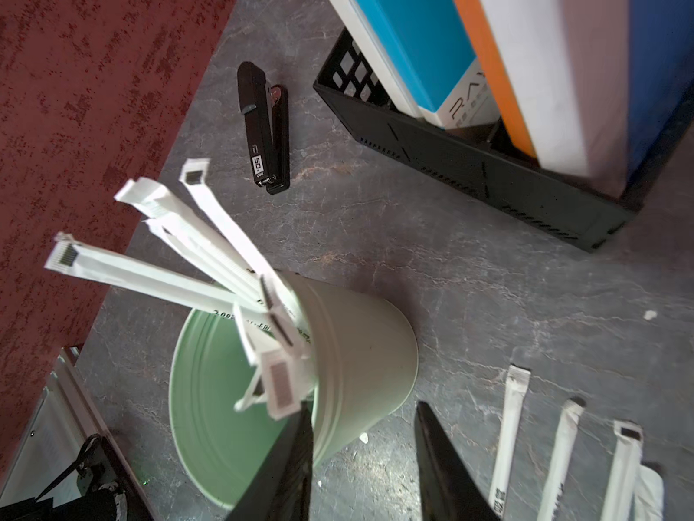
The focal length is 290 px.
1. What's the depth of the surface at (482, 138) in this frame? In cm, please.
21.9 cm
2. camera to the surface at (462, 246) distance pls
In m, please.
0.258 m
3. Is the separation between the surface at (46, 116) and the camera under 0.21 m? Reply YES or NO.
NO
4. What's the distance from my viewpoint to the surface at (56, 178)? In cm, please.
47.9 cm
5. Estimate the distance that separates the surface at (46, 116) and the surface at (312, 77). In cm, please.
39.2 cm
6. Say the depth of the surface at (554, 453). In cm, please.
20.1 cm
